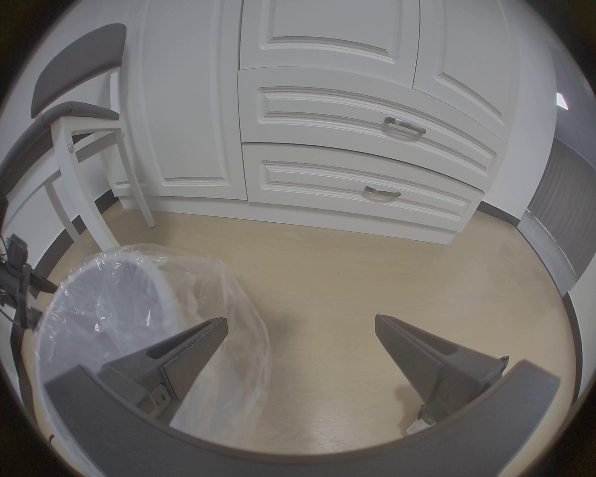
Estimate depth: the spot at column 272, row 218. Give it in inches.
I'd estimate 21.4 in.
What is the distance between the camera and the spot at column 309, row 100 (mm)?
The camera is 291 mm from the spot at column 309, row 100.
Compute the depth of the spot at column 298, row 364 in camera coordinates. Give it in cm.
The depth is 25.1 cm.
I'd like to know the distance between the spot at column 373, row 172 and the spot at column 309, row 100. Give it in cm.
Around 24.1 cm.
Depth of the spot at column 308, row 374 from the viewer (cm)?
23.7 cm, roughly.
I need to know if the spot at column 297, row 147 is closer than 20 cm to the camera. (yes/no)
No.
